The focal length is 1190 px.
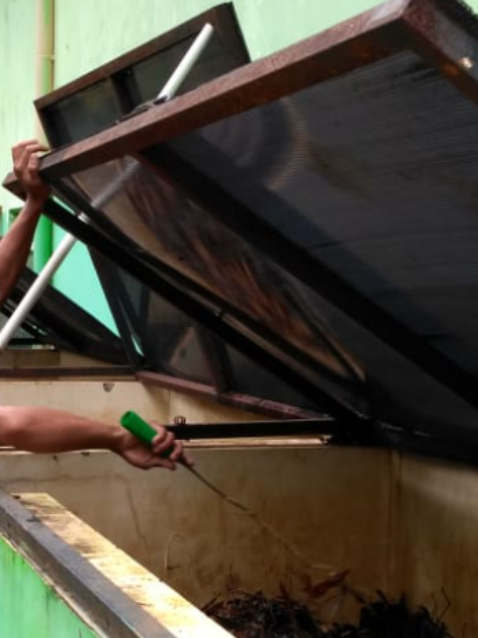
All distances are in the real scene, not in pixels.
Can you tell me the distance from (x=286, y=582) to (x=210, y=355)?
91 cm

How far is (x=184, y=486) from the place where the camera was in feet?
10.3

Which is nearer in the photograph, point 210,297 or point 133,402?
point 210,297

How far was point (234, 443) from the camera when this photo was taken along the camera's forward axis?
126 inches

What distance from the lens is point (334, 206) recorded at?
195 centimetres

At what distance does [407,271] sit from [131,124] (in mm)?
534

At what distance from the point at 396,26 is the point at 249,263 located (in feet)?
4.50

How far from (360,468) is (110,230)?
3.34ft

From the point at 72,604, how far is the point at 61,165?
986 mm

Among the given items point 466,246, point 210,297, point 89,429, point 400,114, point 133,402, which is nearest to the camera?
point 400,114

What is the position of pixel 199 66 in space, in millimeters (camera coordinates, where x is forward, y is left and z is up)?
(2466, 81, 508)

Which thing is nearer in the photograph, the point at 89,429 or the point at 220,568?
the point at 89,429

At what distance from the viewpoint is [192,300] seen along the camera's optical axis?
314 centimetres

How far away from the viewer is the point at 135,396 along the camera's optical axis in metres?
5.24

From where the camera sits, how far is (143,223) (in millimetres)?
2679

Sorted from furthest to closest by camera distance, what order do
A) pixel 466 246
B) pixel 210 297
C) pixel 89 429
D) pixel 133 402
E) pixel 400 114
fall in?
pixel 133 402
pixel 210 297
pixel 89 429
pixel 466 246
pixel 400 114

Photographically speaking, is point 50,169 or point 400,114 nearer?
point 400,114

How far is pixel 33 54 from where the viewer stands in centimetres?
799

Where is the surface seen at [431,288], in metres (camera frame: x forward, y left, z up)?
(2.06, -0.33, 0.05)

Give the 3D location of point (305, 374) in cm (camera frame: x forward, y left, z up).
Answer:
(324, -18, -15)

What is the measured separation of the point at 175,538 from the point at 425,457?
71 centimetres

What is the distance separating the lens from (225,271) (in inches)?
106

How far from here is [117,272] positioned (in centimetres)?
402
